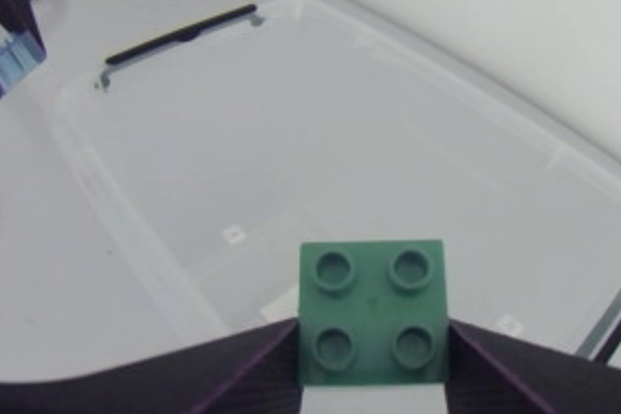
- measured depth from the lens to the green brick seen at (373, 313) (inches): 4
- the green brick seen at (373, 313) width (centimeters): 3
